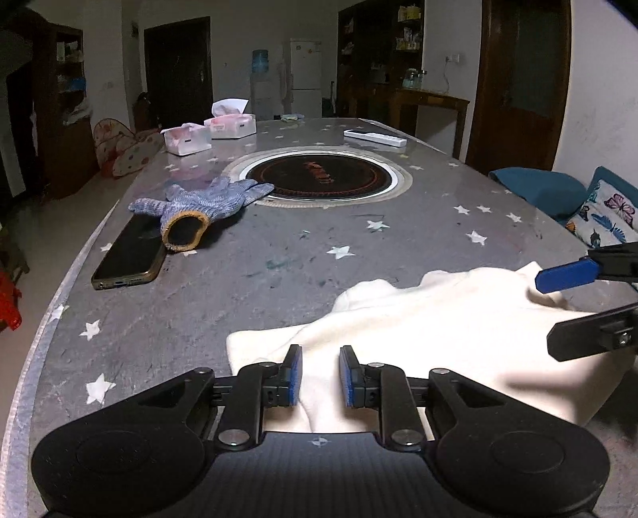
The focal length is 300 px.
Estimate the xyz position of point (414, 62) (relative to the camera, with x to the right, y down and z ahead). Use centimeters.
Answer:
(100.8, -235.5, 244.7)

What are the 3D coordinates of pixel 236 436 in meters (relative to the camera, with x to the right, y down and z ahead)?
(-0.020, 0.037, 0.061)

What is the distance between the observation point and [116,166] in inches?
96.89

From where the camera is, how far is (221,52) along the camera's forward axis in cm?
331.1

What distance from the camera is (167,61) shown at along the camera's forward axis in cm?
307.4

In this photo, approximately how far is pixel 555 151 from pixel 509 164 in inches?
20.43

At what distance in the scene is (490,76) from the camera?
1.638 m

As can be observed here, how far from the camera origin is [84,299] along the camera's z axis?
0.706 feet

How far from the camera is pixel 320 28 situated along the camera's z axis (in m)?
3.443

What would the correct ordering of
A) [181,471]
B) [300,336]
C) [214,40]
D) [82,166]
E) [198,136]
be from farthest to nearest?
[214,40] → [82,166] → [198,136] → [300,336] → [181,471]

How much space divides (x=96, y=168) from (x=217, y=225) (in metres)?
3.959

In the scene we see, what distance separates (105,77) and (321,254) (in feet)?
13.965

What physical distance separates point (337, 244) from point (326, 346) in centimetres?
14.6

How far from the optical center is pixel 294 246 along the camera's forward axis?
0.918 feet

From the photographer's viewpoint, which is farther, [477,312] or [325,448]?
[477,312]

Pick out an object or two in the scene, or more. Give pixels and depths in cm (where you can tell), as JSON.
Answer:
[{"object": "blue knit glove", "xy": [207, 201]}, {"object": "phone", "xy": [130, 255], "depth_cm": 25.5}, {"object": "cream garment", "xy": [431, 343], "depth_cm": 16.0}, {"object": "round black inset hob", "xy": [319, 175], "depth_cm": 45.4}, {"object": "grey star-printed table", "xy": [247, 295], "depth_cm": 22.6}]

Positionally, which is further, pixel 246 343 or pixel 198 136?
pixel 198 136

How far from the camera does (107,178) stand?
264.0 cm
